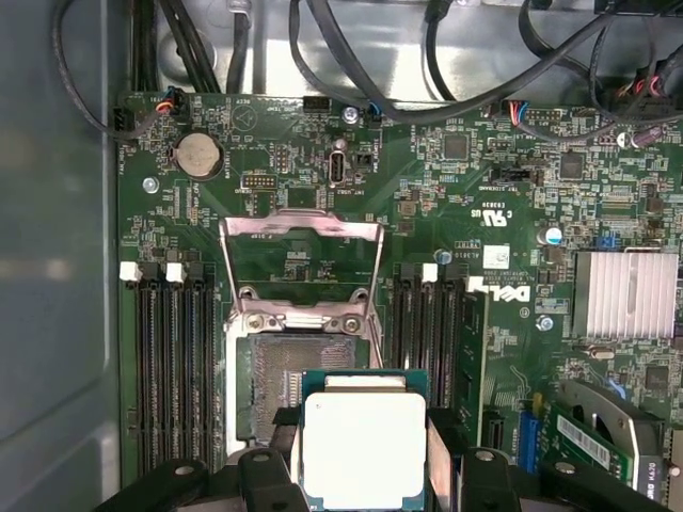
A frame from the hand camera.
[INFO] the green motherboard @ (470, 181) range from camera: 0.208m
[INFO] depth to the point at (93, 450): 0.194m
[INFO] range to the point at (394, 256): 0.209m
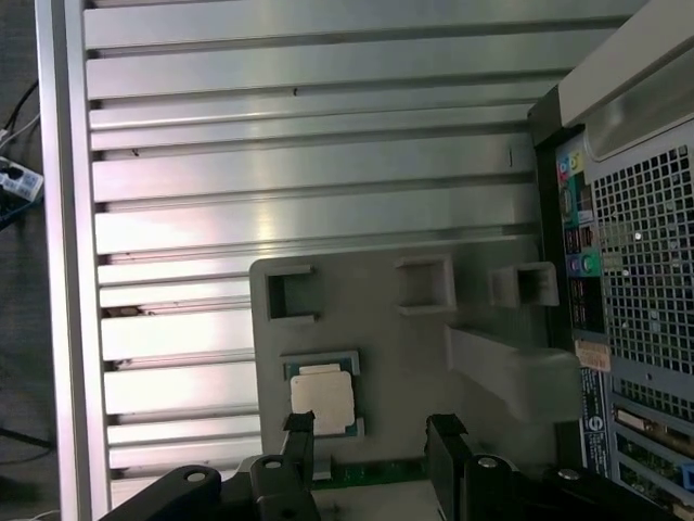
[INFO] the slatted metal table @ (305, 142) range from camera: 0.329m
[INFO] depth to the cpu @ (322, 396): 0.299m
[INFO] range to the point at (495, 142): 0.332m
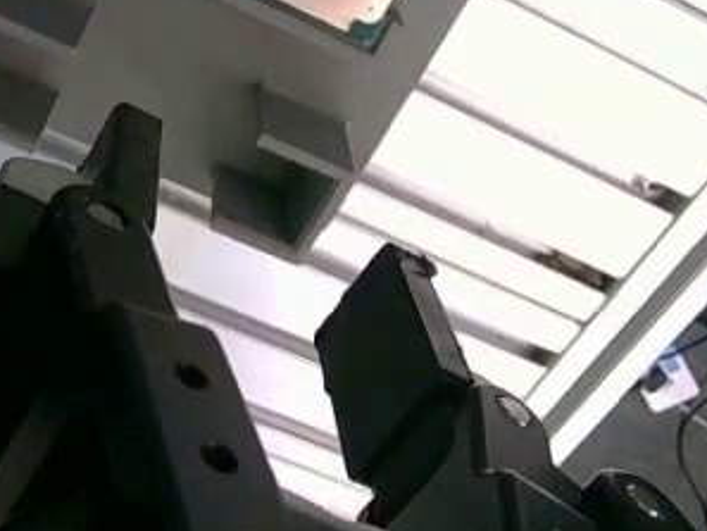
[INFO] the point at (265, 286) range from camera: 0.371m
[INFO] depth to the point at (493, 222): 0.366m
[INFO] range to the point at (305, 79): 0.321m
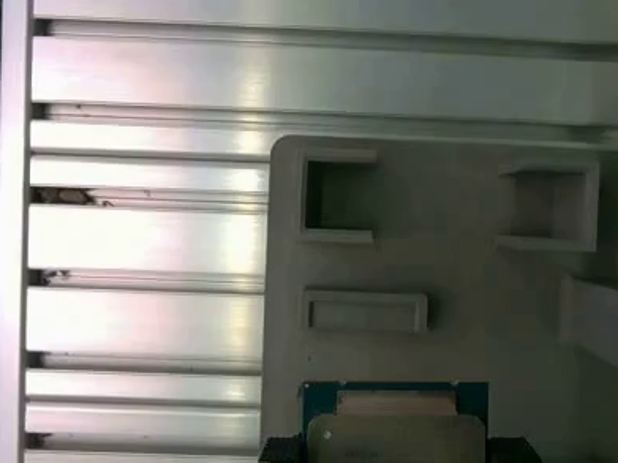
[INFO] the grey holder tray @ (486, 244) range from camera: 0.291m
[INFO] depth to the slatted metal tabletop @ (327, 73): 0.298m
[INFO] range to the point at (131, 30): 0.303m
